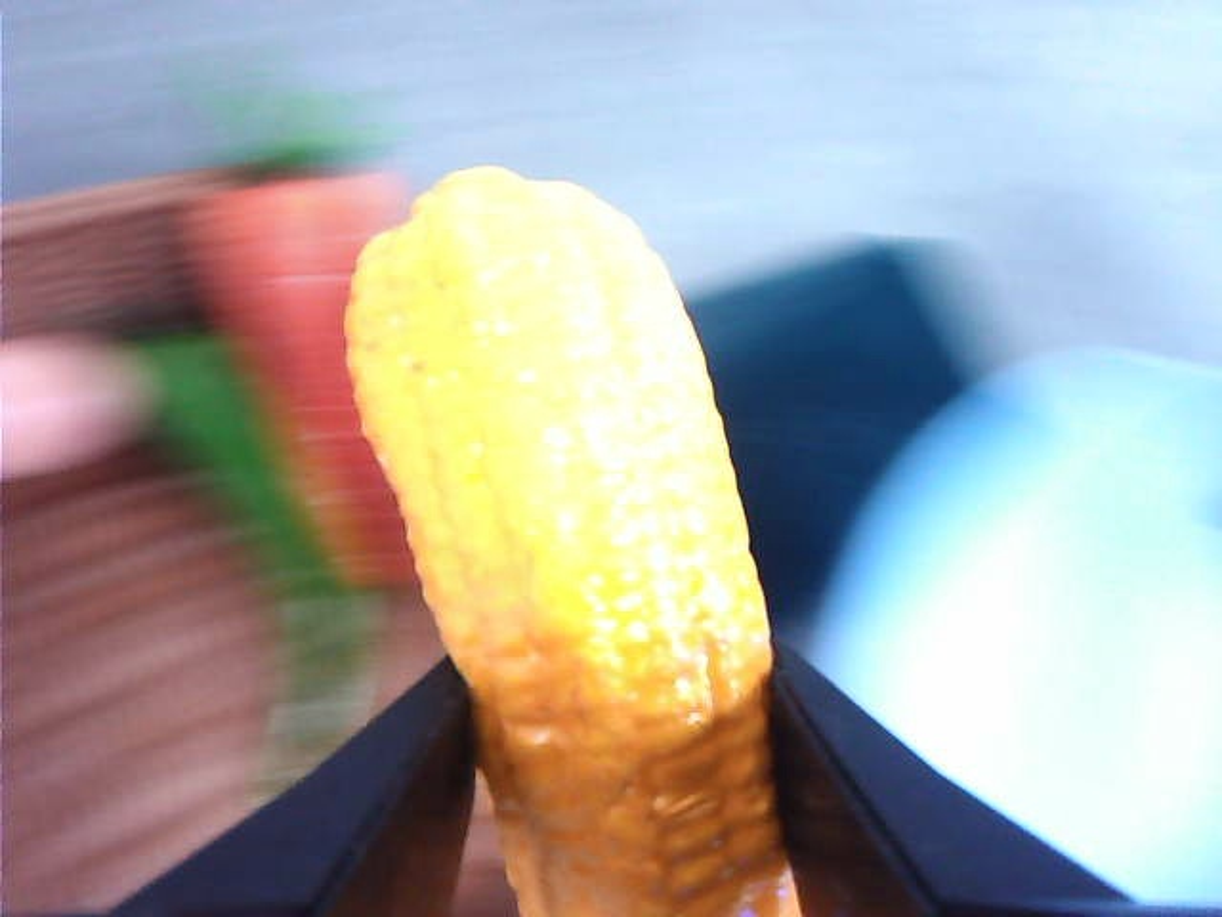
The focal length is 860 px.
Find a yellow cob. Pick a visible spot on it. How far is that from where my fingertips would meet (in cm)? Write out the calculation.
Where the fingertips would meet: at (632, 667), depth: about 12.3 cm
Yellow cob: at (566, 554), depth: about 8.9 cm
Ahead = object depth - fingertip depth = 8.9 - 12.3 = -3.4 cm
Right of the fingertips: about -0.7 cm
Down from the fingertips: about -2.0 cm
Distance = sqrt(ahead^2 + right^2 + down^2) = sqrt((-3.4)^2 + (-0.7)^2 + (-2.0)^2) = 4.0 cm
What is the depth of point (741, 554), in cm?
10.3
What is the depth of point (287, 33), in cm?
39.5
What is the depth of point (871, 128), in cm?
51.3
